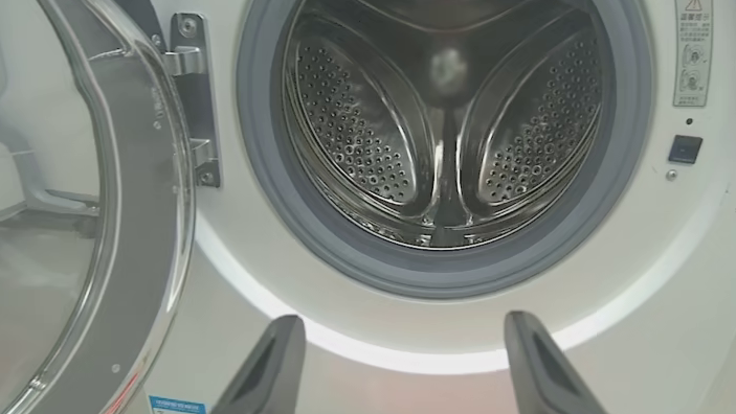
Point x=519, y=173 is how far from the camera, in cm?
The depth is 70.8 cm.
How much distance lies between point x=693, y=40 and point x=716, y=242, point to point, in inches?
Just about 6.3 in.
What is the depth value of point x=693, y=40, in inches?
Looks like 13.9 in.
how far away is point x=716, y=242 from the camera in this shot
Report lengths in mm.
Estimated at 389 mm.
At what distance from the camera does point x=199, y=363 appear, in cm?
Approximately 51.5 cm.
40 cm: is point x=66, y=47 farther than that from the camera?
No
